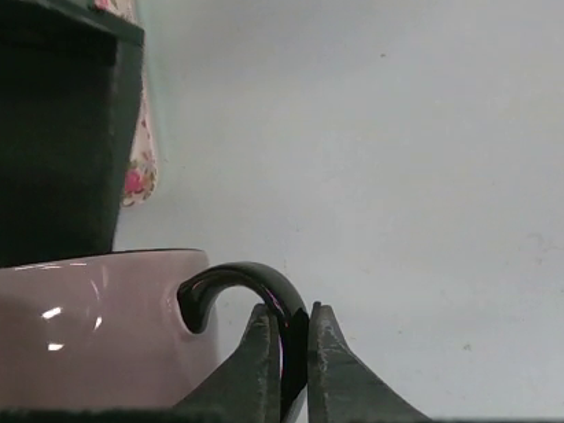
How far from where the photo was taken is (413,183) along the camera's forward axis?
0.32 meters

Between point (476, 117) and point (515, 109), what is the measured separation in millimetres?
20

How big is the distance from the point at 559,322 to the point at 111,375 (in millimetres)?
260

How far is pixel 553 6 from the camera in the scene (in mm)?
276

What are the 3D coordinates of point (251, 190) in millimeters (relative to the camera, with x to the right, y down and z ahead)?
(-19, -13, 352)

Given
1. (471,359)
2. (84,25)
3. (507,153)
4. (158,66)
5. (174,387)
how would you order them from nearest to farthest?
(84,25) < (174,387) < (507,153) < (471,359) < (158,66)

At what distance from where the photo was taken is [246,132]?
34.8cm

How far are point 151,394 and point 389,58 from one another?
238 mm

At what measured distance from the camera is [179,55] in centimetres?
35.6

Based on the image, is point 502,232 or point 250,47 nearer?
point 502,232

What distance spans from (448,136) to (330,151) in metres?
0.07

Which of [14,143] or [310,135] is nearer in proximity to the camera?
[14,143]

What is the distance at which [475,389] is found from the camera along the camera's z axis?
32.0cm

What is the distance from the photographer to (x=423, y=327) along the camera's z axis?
12.84 inches

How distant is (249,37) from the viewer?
33.7cm

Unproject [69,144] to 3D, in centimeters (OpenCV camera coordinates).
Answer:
(-5.1, -1.6, 13.3)

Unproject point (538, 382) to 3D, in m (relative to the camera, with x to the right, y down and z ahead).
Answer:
(0.153, 0.102, 0.305)

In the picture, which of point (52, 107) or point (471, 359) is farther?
point (471, 359)

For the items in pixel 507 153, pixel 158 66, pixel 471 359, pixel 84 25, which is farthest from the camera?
pixel 158 66

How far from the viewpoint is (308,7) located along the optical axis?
1.057 ft

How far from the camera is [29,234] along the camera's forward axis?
136 mm

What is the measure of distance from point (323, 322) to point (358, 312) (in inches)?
8.63

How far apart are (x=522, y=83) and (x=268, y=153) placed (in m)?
0.15
